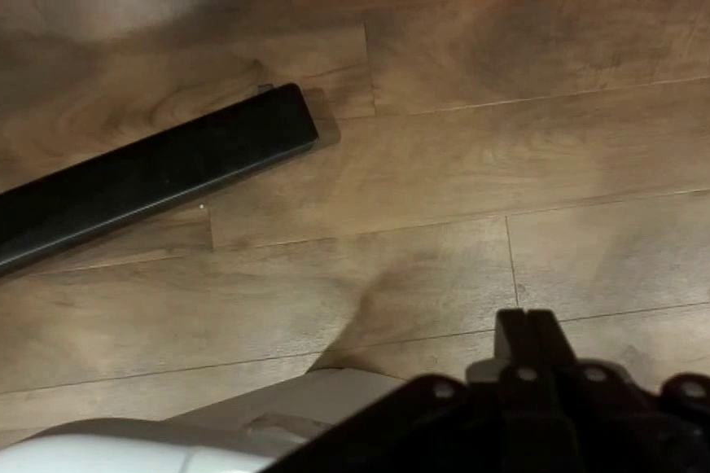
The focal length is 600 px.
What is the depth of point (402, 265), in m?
0.816
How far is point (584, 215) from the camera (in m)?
0.815
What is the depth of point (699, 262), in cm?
81.3
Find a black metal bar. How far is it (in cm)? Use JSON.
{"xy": [168, 168], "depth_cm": 72.6}
